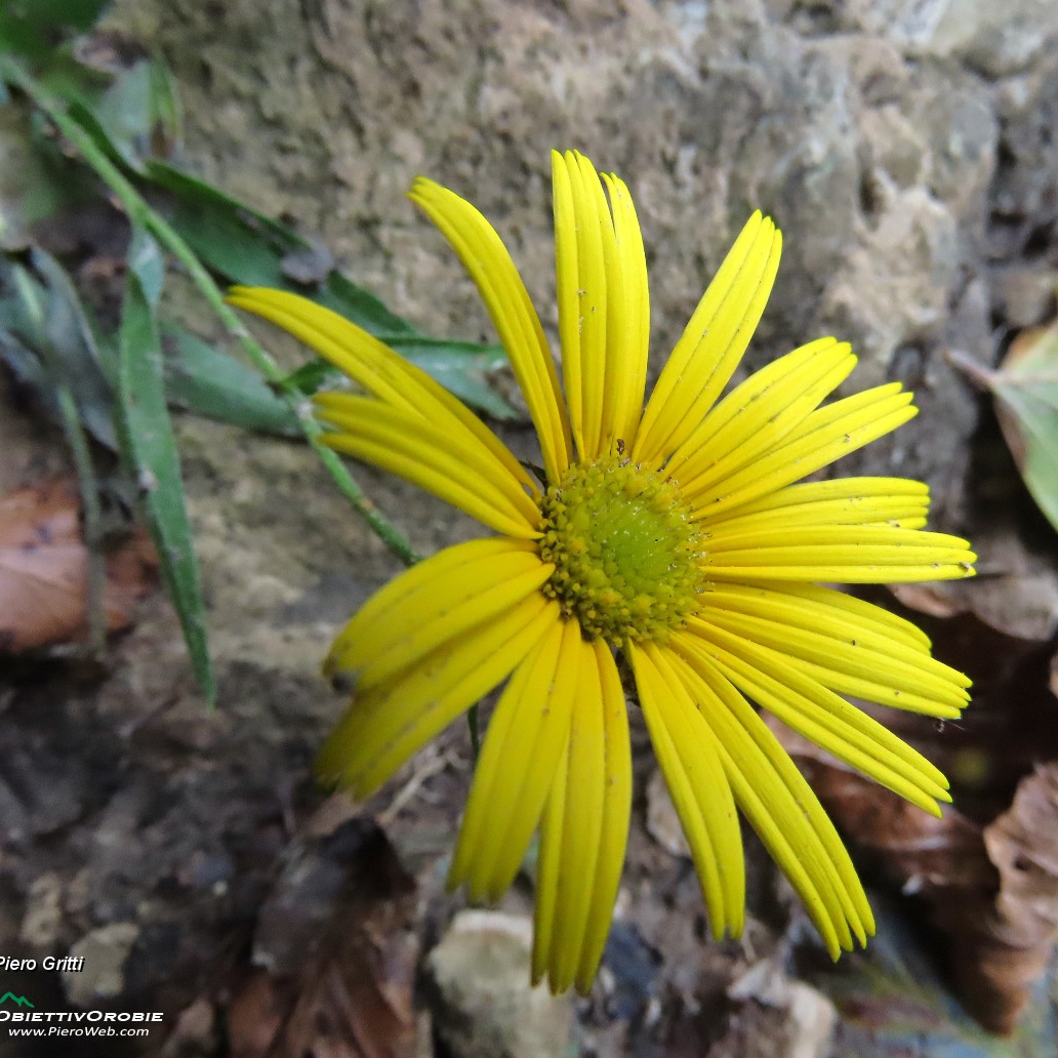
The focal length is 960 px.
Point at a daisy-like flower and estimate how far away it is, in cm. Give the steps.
Position in the image: (633, 577)
Opposite edges: (553, 158), (742, 928)
Size in pixels = sqrt((742 - 553)**2 + (928 - 158)**2) = 793 px
Actual size ~ 5.5 cm
Distance = focal length * actual size / size in pixels = 960 * 5.5 / 793 = 6.7 cm
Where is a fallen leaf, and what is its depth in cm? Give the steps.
Position in the image: (987, 816)
Opposite edges: (970, 613), (991, 1031)
Size in pixels = sqrt((991 - 970)**2 + (1031 - 613)**2) = 419 px
Actual size ~ 4.1 cm
Distance = focal length * actual size / size in pixels = 960 * 4.1 / 419 = 9.4 cm
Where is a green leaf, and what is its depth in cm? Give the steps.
Position in the image: (161, 451)
Opposite edges: (135, 232), (212, 705)
Size in pixels = sqrt((212 - 135)**2 + (705 - 232)**2) = 479 px
Actual size ~ 3.7 cm
Distance = focal length * actual size / size in pixels = 960 * 3.7 / 479 = 7.4 cm
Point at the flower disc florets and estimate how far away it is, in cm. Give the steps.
Position in the image: (620, 552)
Opposite edges: (581, 463), (659, 639)
Size in pixels = sqrt((659 - 581)**2 + (639 - 463)**2) = 193 px
Actual size ~ 1.4 cm
Distance = focal length * actual size / size in pixels = 960 * 1.4 / 193 = 7.0 cm
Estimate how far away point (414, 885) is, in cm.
8.6
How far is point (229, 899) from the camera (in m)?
0.082
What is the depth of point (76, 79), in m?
0.085
